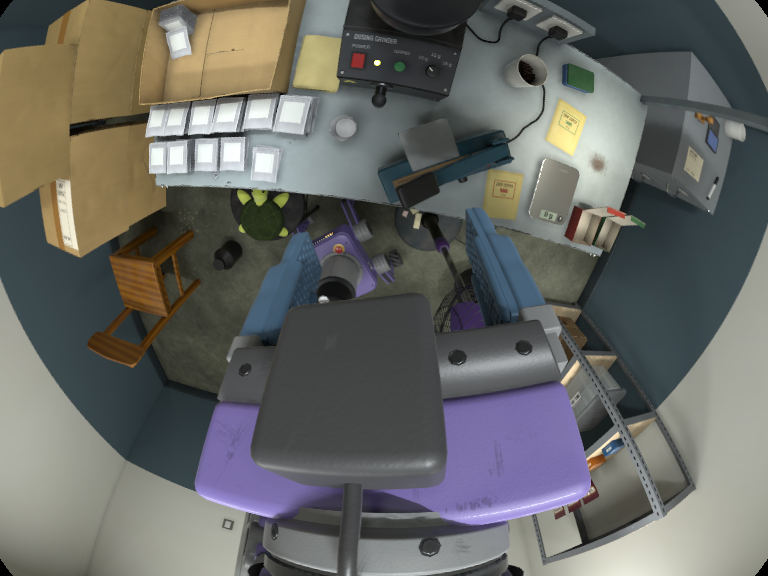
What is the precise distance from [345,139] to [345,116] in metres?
0.056

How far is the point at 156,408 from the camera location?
2006 millimetres

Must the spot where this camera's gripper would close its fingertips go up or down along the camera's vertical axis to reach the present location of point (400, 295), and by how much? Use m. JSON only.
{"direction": "down", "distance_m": 0.028}

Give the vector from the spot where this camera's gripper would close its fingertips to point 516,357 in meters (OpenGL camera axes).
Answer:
(0.030, -0.044, 0.092)

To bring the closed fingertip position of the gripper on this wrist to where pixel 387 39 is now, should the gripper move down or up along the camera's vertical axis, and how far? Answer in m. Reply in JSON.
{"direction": "up", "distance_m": 0.431}

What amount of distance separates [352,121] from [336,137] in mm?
62

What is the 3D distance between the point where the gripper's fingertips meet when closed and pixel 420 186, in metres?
0.374

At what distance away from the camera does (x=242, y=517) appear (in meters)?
1.484

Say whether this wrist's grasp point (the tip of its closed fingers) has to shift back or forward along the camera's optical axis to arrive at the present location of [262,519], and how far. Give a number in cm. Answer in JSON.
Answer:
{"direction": "forward", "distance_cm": 15.9}

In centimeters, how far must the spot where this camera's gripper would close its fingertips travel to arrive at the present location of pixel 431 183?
38.7

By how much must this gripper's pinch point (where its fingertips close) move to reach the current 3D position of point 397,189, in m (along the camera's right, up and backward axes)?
(0.021, 0.148, -0.325)

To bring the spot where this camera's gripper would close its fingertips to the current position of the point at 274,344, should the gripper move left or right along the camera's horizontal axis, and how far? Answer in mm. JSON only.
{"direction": "left", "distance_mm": 44}

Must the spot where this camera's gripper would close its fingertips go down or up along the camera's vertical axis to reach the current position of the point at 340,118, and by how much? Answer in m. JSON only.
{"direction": "up", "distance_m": 0.376}

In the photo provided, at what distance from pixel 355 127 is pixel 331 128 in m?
0.065

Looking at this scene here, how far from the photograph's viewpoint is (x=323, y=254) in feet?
3.852

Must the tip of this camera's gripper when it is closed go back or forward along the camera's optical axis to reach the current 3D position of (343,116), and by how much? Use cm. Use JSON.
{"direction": "forward", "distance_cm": 41.0}

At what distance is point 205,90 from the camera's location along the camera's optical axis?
1.686ft

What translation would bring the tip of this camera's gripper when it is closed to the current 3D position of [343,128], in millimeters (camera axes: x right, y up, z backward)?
(-101, 359, -451)

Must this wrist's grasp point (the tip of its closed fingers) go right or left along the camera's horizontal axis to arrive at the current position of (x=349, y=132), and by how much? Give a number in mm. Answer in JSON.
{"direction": "left", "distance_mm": 86}

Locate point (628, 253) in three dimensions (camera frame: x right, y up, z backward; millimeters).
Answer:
(1586, 224, -1347)
